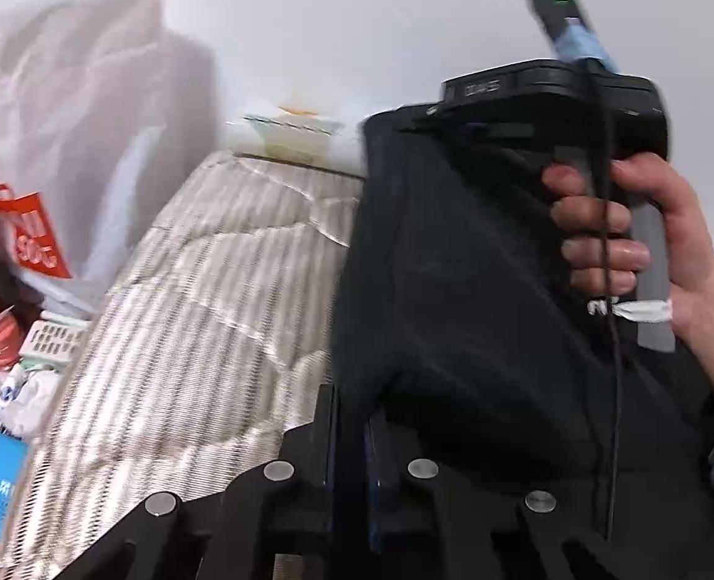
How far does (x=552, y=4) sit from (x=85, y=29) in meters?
0.316

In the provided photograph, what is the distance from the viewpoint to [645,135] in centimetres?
13.5

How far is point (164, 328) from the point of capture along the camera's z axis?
0.168 meters

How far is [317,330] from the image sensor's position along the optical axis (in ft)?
0.632

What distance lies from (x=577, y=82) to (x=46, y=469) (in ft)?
0.932

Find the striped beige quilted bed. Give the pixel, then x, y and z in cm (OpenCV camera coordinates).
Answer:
(204,302), at (-7.9, 0.6, 18.7)

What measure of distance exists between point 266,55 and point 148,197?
0.169 m

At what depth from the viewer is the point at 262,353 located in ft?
0.568

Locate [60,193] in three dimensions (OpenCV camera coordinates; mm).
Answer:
(-238, -80, 232)

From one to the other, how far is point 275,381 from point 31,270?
12.34 inches

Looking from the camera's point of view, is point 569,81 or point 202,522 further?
point 569,81

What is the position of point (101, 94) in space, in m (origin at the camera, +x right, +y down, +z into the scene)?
(-0.197, -0.155, 0.220)

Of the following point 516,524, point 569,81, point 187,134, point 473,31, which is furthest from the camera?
point 187,134

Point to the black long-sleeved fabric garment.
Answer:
(451, 315)

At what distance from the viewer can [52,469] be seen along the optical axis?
0.329ft

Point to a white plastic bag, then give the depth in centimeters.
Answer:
(68, 117), 20.7 centimeters

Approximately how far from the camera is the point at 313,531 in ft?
0.209

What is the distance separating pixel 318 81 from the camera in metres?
0.318

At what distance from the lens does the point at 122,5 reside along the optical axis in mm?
190

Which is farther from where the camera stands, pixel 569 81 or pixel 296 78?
pixel 296 78
